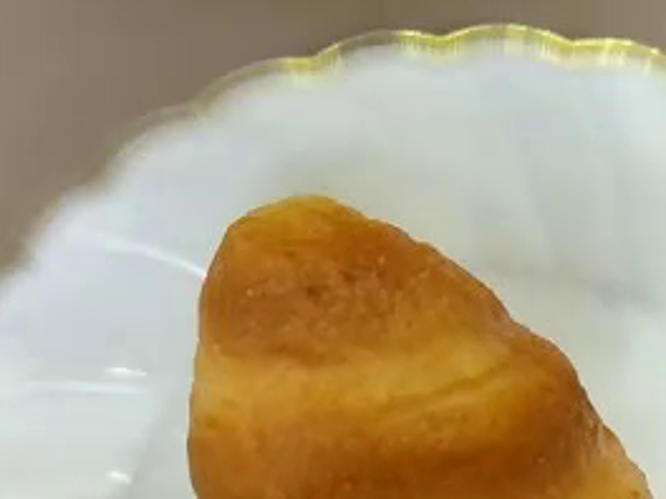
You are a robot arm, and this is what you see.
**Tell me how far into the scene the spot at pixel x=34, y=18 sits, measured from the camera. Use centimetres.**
The camera is 15.3 cm from the spot at pixel x=34, y=18.

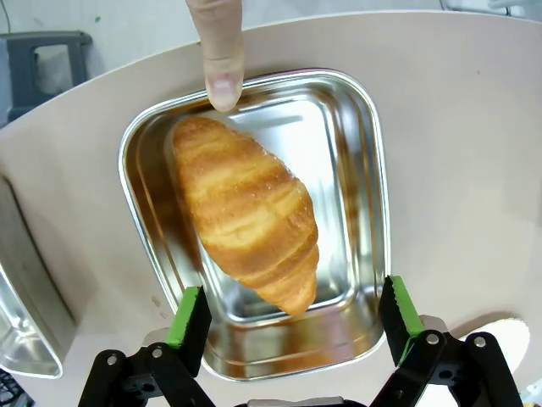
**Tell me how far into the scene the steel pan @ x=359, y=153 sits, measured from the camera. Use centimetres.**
The camera is 16.4 cm from the steel pan @ x=359, y=153.

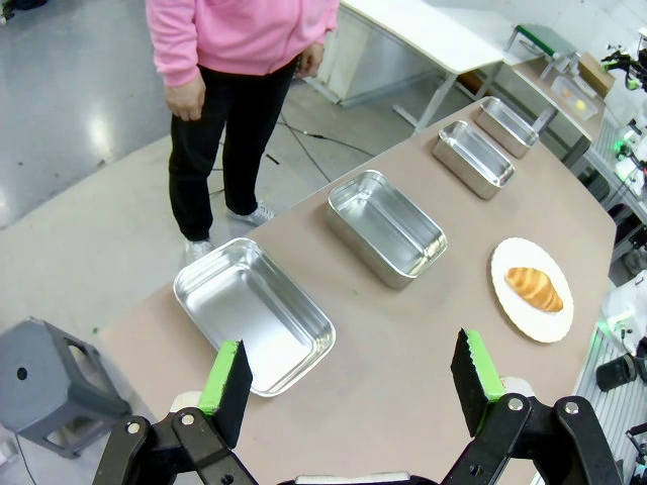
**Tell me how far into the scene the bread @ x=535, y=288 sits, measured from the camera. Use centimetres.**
The camera is 59.2 cm from the bread @ x=535, y=288.

